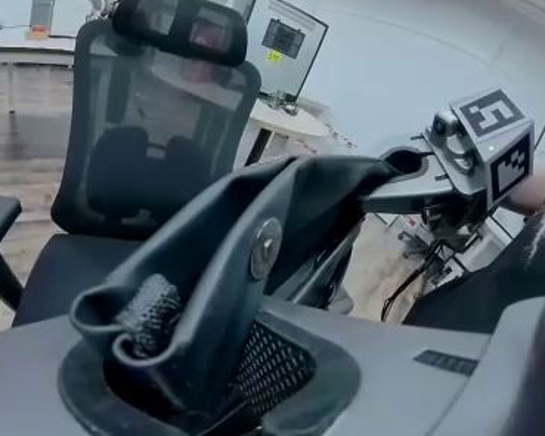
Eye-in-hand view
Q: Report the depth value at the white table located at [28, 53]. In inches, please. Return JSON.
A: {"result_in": 15.6}
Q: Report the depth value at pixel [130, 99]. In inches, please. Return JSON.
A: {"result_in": 16.2}
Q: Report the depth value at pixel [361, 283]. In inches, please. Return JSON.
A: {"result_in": 64.8}
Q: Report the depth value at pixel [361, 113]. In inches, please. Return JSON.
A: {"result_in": 111.8}
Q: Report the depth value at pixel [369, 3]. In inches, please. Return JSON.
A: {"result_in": 91.0}
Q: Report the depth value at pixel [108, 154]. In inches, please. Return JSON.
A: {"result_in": 16.3}
